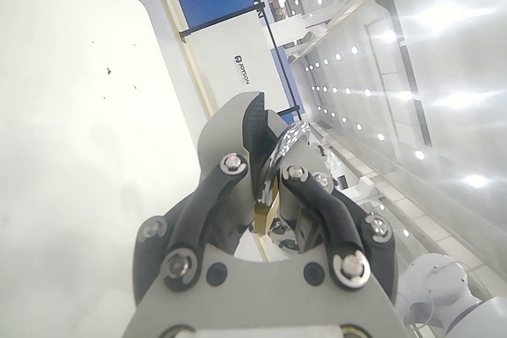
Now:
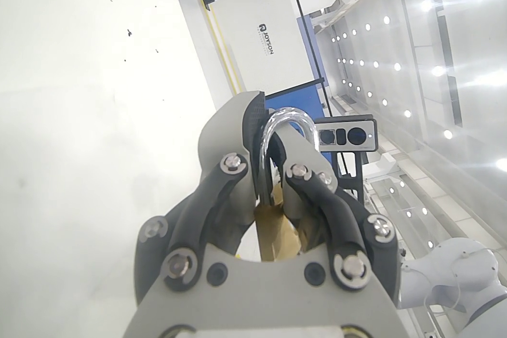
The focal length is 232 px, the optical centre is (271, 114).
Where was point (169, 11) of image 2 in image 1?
[146, 48]
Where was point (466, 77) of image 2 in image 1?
[431, 100]
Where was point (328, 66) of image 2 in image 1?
[304, 94]
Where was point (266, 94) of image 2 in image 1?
hidden
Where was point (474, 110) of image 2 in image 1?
[441, 130]
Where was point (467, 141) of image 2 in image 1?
[438, 161]
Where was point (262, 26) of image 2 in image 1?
[237, 58]
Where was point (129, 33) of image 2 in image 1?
[108, 71]
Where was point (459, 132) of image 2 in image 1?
[429, 152]
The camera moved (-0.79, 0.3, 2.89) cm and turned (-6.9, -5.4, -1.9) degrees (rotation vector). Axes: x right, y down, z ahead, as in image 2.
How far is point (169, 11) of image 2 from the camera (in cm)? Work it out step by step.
Match in image 1: (146, 48)
Lens distortion: small
Corrected for the turn = (146, 48) rotated by (6.9, 5.4, 1.9) degrees = (171, 17)
Shift in y = 17 - 11 = 6 px, too small to triangulate
Depth by eye ~ 53.5 cm
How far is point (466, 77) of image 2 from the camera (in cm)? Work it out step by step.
Match in image 1: (431, 100)
Lens distortion: too large to triangulate
Depth by eye ~ 445.1 cm
